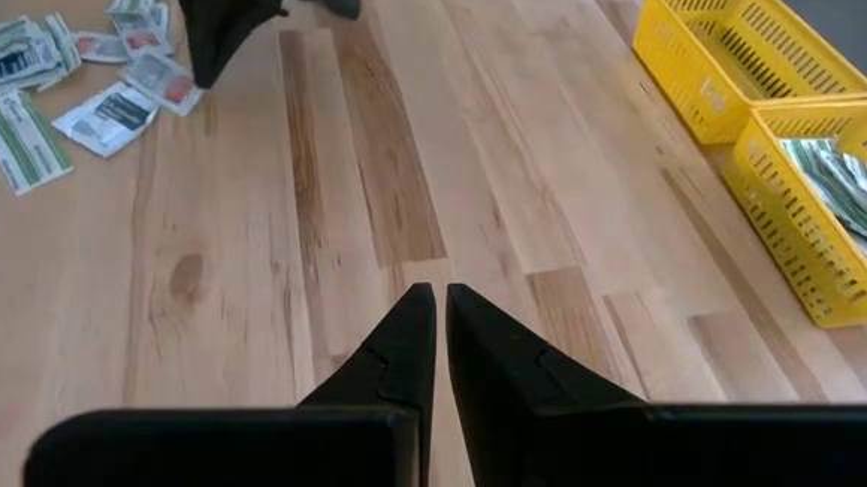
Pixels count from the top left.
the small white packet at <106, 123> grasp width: 5.5 centimeters.
